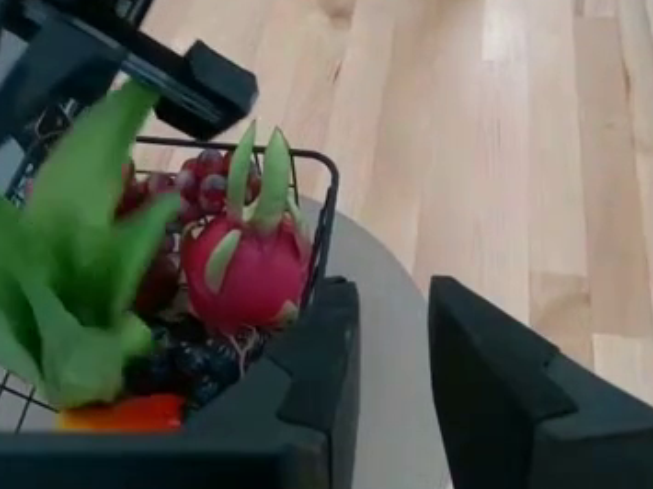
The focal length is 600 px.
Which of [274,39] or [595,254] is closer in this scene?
[595,254]

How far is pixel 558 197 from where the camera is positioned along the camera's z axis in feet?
1.723

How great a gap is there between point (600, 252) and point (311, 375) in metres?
0.485

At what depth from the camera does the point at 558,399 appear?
65 millimetres

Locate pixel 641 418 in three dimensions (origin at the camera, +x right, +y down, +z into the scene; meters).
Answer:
(0.032, 0.018, 0.061)

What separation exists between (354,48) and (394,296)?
29.2 cm

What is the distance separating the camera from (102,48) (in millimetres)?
220

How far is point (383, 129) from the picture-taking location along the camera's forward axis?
0.571 metres

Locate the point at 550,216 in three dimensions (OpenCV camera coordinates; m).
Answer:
(0.195, -0.025, 0.516)

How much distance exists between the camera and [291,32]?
0.646 metres

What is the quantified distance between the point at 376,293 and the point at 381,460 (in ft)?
0.419

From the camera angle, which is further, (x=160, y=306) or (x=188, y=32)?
(x=188, y=32)

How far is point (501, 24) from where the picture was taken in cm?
63.9

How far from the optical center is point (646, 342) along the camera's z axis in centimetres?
45.7

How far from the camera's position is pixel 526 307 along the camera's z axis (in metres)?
0.476

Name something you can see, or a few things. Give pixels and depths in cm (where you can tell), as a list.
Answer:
- pink dragon fruit (245, 269): 38.3 cm
- long green leafy stalk (54, 269)

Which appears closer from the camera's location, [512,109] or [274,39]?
[512,109]

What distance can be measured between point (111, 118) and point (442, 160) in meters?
0.359
